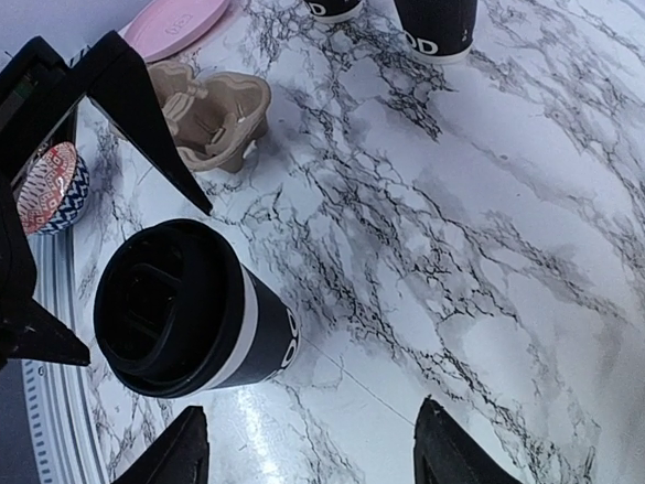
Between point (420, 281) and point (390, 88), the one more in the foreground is point (420, 281).
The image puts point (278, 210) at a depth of 30.7 cm.
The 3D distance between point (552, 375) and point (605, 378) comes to 4.0 cm.
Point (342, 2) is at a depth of 35.0 cm.
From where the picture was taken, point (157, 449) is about 6.9 cm away.
